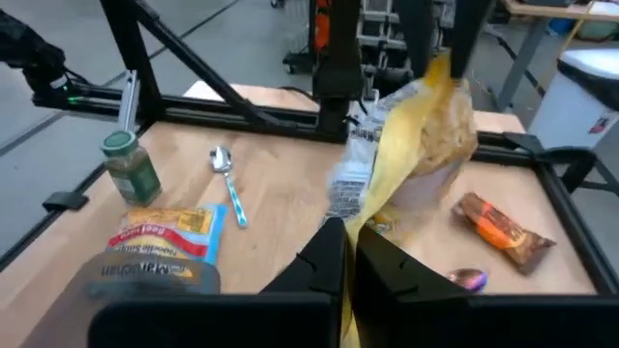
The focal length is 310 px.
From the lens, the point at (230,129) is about 0.6 metres away.
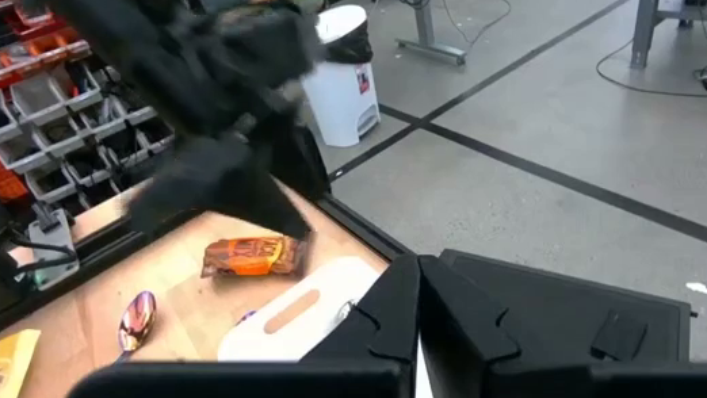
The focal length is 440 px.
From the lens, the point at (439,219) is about 1.8 metres away.
